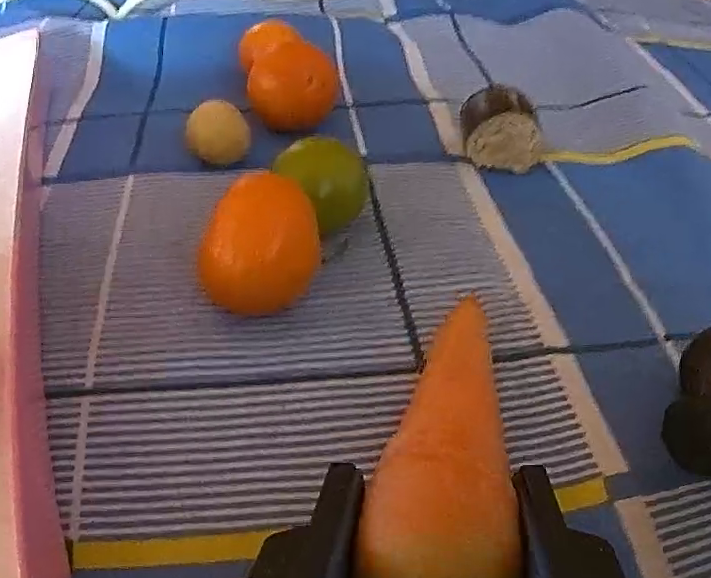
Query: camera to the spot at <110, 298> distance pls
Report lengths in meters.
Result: 0.182 m
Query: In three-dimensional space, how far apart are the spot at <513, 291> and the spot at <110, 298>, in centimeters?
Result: 12.8 cm
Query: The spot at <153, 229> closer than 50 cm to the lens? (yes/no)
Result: yes
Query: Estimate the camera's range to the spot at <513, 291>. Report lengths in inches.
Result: 7.5 in
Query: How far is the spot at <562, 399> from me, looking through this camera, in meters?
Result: 0.160 m
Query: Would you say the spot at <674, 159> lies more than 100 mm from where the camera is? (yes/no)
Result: yes
